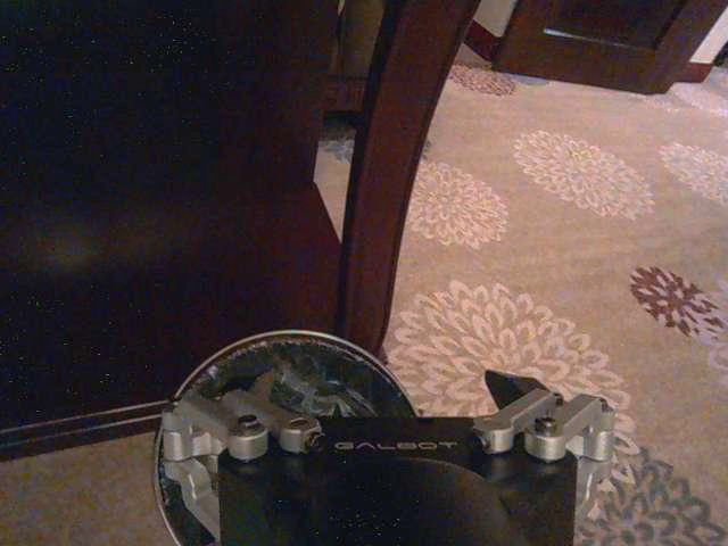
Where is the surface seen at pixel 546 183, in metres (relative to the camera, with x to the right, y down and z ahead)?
(0.527, -0.259, 1.245)

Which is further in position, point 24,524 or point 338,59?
point 338,59

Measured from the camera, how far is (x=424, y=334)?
0.803m

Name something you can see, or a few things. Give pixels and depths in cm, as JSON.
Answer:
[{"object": "trash bin", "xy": [298, 378], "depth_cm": 47.7}]

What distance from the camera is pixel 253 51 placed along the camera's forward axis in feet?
2.187

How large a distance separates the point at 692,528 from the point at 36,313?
993mm

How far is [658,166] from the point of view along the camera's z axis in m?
1.468

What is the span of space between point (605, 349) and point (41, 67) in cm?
102.5

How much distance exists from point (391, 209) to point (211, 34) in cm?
38.2

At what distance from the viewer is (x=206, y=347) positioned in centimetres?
61.9

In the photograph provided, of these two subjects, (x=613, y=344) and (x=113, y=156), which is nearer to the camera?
(x=113, y=156)

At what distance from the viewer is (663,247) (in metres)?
1.145

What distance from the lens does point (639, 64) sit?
1.833 meters

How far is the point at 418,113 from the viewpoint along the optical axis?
1.440 feet

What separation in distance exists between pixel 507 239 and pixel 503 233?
1.9cm

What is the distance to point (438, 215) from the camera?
105.1 cm

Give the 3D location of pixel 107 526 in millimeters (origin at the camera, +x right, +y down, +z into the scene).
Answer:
(-296, 295, 519)

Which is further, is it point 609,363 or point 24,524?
point 609,363
